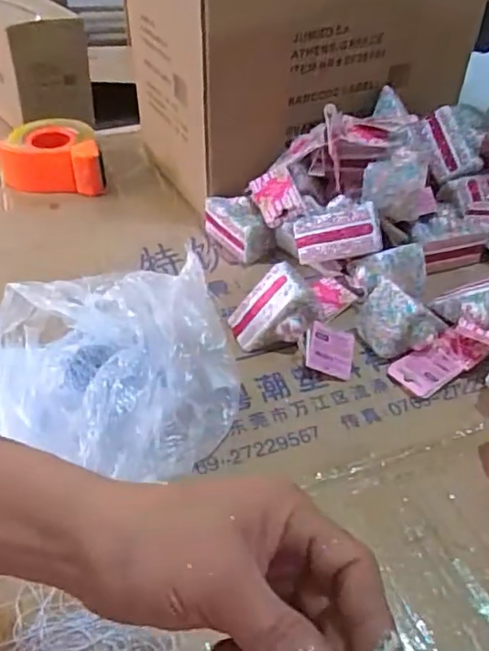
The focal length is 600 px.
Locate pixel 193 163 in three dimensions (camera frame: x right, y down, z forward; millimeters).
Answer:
(-70, -223, 823)

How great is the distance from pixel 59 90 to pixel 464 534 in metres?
1.770

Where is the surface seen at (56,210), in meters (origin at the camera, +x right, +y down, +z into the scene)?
(-0.248, -0.152, 0.784)

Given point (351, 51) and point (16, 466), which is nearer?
point (16, 466)

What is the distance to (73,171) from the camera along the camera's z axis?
79.0 cm

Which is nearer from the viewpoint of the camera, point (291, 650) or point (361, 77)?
point (291, 650)

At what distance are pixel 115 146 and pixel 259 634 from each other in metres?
0.774

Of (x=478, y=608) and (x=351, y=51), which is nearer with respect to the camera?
(x=478, y=608)

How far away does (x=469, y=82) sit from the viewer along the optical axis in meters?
1.096

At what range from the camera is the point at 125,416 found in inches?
18.17

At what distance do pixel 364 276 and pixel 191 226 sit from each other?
242 millimetres

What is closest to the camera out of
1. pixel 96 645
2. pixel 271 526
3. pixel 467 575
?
pixel 271 526

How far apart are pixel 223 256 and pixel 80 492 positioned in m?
0.478

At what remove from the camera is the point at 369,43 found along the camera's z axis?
0.689 m

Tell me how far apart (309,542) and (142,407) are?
243 millimetres

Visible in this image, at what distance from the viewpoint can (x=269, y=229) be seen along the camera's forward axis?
0.680 meters

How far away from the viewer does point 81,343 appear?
0.537 meters

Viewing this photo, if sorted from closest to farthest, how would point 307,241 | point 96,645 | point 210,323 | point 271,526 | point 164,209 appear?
point 271,526 → point 96,645 → point 210,323 → point 307,241 → point 164,209

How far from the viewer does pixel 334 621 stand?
0.250 metres

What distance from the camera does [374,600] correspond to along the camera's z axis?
0.801ft

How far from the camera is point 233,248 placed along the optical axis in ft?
2.303

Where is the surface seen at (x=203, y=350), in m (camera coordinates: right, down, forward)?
(-0.037, 0.022, 0.538)

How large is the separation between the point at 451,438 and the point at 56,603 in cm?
35.1
